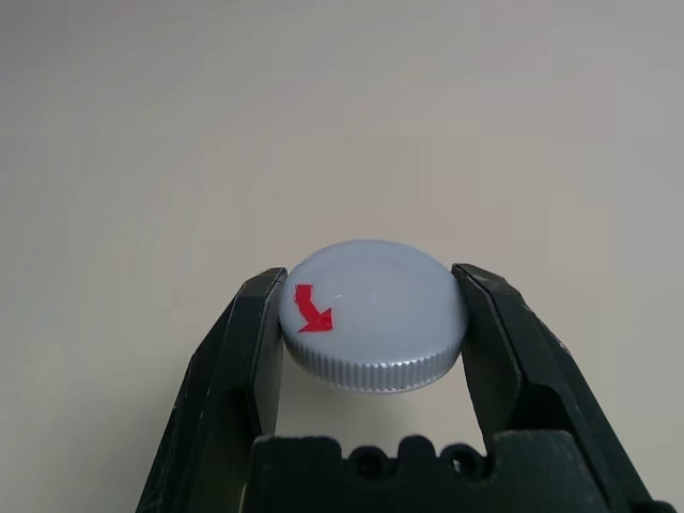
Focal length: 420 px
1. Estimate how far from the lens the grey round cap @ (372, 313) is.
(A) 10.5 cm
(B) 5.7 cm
A
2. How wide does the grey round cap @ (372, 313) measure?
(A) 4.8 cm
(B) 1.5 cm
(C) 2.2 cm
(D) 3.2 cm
A
